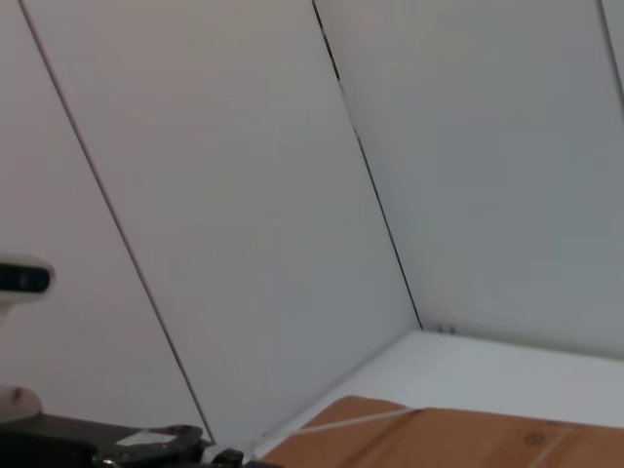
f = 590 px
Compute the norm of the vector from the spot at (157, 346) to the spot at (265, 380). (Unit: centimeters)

Approximately 16.3 cm.

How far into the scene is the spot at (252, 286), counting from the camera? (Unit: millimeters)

Approximately 754 mm.

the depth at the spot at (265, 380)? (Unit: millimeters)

Approximately 770 mm.

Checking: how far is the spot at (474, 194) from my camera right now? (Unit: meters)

Approximately 0.765 m.

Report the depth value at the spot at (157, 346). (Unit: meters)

Approximately 0.673 m.

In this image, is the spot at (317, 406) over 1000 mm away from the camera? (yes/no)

No.

